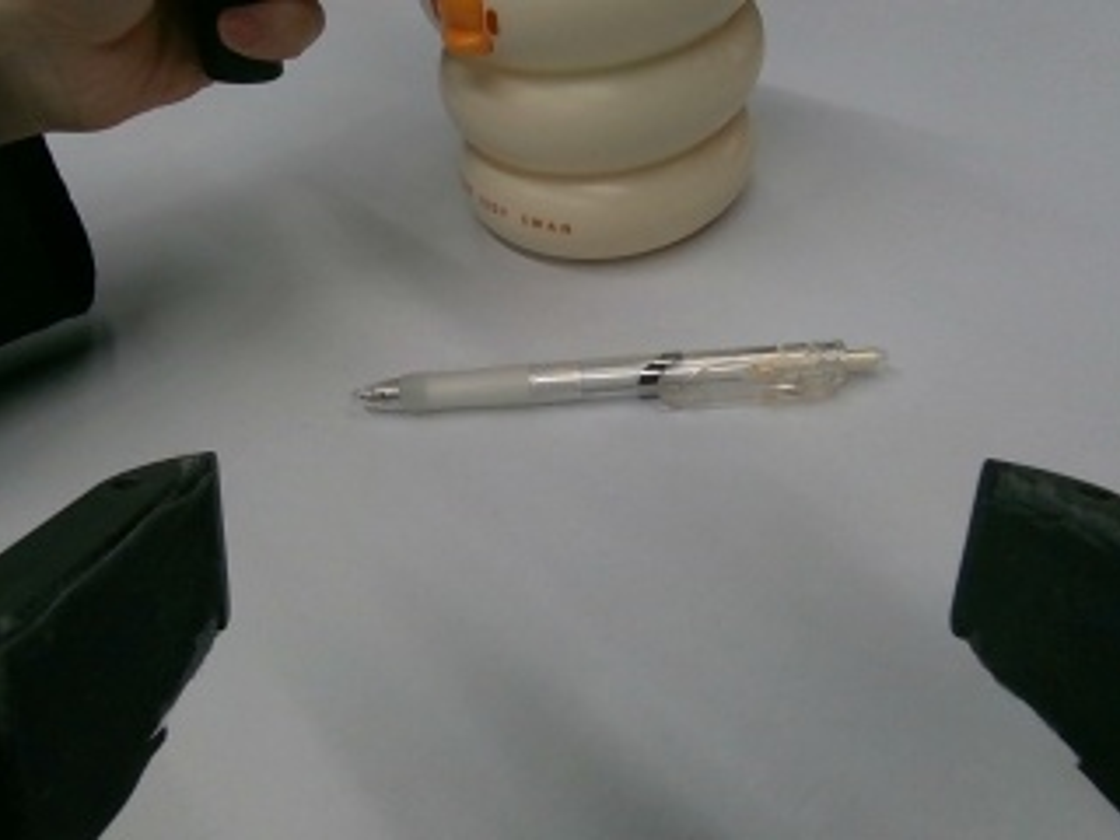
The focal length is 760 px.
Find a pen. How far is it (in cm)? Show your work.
Position in the image: (782, 372)
Endpoints: (362, 402), (879, 365)
Span in pixels = √((879 - 362)² + (402 - 365)²) = 518 px
Physical span ≈ 14.4 cm
Depth = focal length · physical span / span in pixels = 760 · 14.4 / 518 = 21.1 cm
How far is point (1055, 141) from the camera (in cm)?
25.5
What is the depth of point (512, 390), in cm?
21.5
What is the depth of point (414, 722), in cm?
16.5
